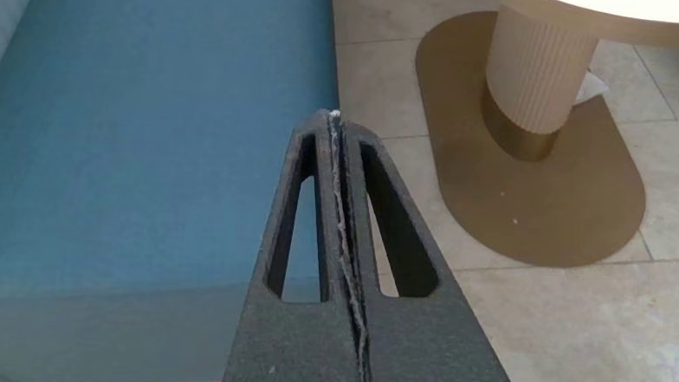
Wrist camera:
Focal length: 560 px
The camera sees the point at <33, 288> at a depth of 59.3 cm.
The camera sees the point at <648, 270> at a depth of 109.7 cm.
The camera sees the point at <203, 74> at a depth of 76.6 cm.
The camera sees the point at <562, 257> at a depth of 109.8 cm.
